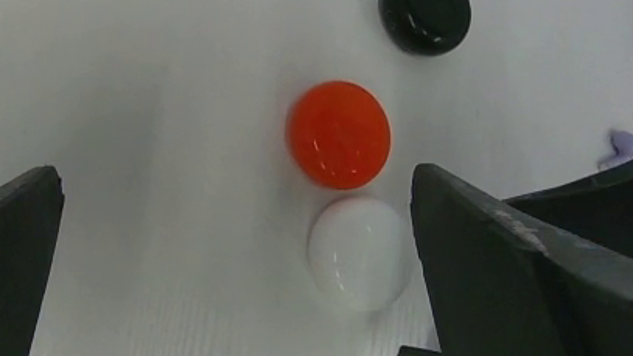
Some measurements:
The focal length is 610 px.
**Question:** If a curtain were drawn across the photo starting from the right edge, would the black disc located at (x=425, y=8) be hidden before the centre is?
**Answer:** yes

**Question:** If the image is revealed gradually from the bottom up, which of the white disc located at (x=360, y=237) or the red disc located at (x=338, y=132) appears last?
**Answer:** the red disc

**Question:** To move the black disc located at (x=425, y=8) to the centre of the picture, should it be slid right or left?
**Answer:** left

